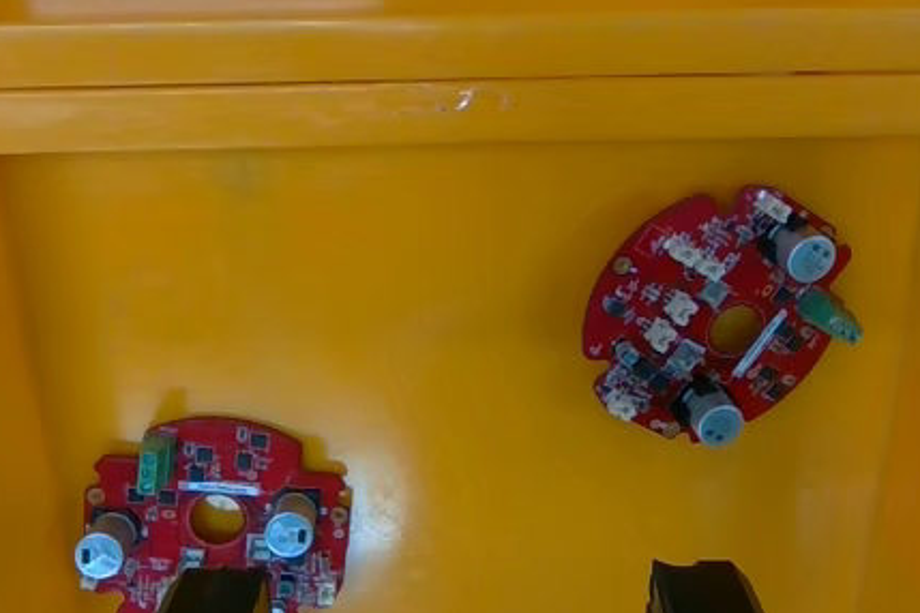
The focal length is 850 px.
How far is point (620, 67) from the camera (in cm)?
19.7
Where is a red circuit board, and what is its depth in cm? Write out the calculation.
Pixel: (249, 464)
Edges: (85, 522), (349, 534)
Apparent size = sqrt((349 - 85)**2 + (534 - 522)**2) = 264 px
True size ~ 9.1 cm
Distance from the camera = focal length * true size / apparent size = 850 * 9.1 / 264 = 29.3 cm
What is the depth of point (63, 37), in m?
0.189
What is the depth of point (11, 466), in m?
0.271
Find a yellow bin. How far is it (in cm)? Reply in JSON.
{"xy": [369, 108], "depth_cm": 19.7}
